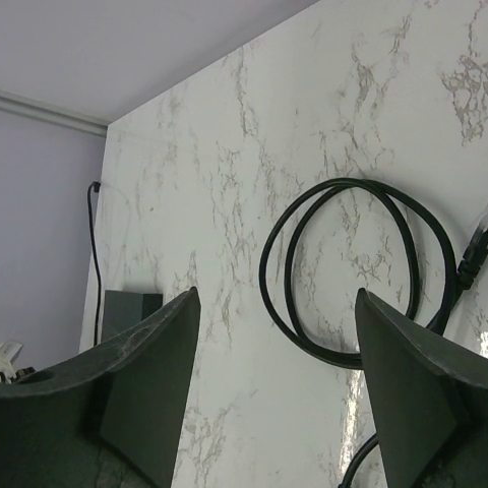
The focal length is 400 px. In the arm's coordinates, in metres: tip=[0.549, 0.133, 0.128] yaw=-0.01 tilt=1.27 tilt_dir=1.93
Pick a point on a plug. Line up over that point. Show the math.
Plug: pixel (483, 239)
Where the gripper would land: (430, 312)
Error right in the image ~ 0.039 m
Error up in the image ~ 0.032 m
Image right, in the arm's axes = (cos(yaw), sin(yaw)) = (cos(-0.01), sin(-0.01)) = (1.000, -0.010)
Image up, in the arm's axes = (-sin(yaw), cos(yaw)) = (0.010, 1.000)
Move = error right * image right + error up * image up = 0.039 * (1.000, -0.010) + 0.032 * (0.010, 1.000) = (0.039, 0.032) m
Target = tip + move = (0.549, 0.133) + (0.039, 0.032) = (0.588, 0.165) m
Length of the move = sqrt(0.039**2 + 0.032**2) = 0.050 m
Lined up already (within 0.02 m)? 0.050 >= 0.02, so no
